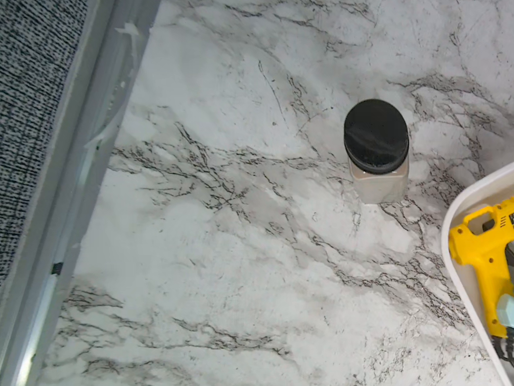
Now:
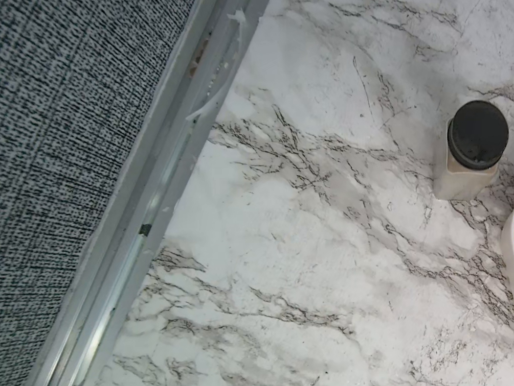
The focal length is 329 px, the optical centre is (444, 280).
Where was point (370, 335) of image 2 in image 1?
[308, 353]
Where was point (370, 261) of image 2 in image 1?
[299, 276]
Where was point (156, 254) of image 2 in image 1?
[67, 294]
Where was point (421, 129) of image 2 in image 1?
[340, 131]
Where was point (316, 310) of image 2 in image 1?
[246, 334]
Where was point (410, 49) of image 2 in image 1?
[320, 46]
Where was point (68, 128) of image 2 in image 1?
out of view
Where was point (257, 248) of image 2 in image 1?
[176, 277]
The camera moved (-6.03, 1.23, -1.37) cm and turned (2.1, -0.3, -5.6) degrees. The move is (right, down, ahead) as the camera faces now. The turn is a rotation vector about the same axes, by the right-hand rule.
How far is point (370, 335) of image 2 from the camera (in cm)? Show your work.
In image 1: (308, 353)
Lens distortion: small
Corrected for the turn = (308, 353) rotated by (-2.1, 0.3, 5.6) degrees = (302, 352)
Shift in x = 302 − 370 = -68 px
Pixels from centre = 302 − 444 = -142 px
Depth = (focal length × move right − pixels from centre × move ahead) ÷ shift = (329 × (-6.03) − (-142) × (-1.37)) ÷ (-68) = (-1983.87 − 194.54) ÷ (-68) = -2178.41 ÷ (-68) = 32.0 cm
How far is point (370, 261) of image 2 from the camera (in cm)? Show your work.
In image 1: (299, 276)
Lens distortion: small
Corrected for the turn = (299, 276) rotated by (-2.1, 0.3, 5.6) degrees = (302, 274)
Shift in x = 302 − 370 = -68 px
Pixels from centre = 302 − 444 = -142 px
Depth = (focal length × move right − pixels from centre × move ahead) ÷ shift = (329 × (-6.03) − (-142) × (-1.37)) ÷ (-68) = (-1983.87 − 194.54) ÷ (-68) = -2178.41 ÷ (-68) = 32.0 cm
